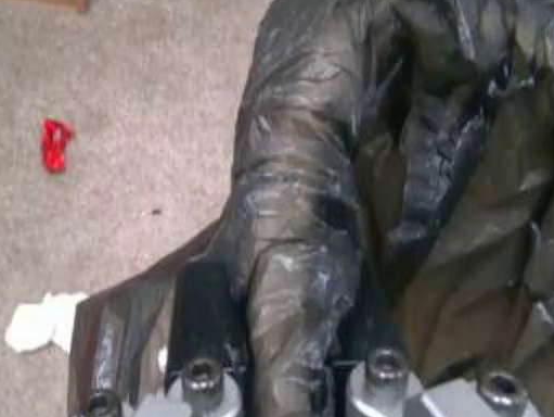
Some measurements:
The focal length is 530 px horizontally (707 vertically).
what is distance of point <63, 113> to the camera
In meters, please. 0.762 meters from the camera.
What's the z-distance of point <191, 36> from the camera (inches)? 36.8 inches or so.
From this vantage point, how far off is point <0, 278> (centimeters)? 59.9 centimeters.
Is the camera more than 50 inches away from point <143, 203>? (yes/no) no
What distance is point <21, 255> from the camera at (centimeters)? I'd say 62.1 centimeters.
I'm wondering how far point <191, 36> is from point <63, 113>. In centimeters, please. I'd say 26.6 centimeters.
